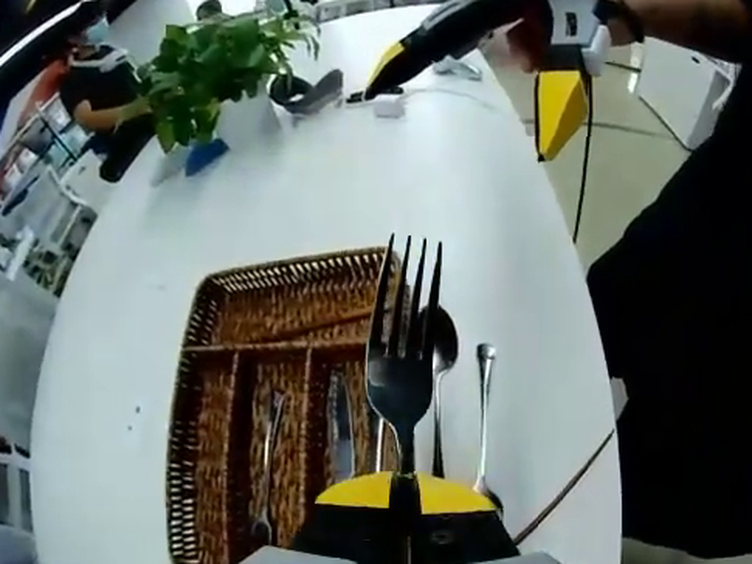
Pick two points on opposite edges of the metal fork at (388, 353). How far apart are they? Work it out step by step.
Physical size: about 2.7 cm
Endpoints: (366, 352), (431, 357)
Apparent size = sqrt((431 - 366)^2 + (357 - 352)^2) = 65 px
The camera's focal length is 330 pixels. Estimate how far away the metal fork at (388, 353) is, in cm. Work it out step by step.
Depth = focal length * physical size / apparent size = 330 * 2.7 / 65 = 13.7 cm
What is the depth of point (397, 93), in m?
0.54
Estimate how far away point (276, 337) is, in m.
0.34
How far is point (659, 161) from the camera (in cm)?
135.6
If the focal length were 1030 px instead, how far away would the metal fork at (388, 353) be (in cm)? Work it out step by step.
Depth = focal length * physical size / apparent size = 1030 * 2.7 / 65 = 42.8 cm
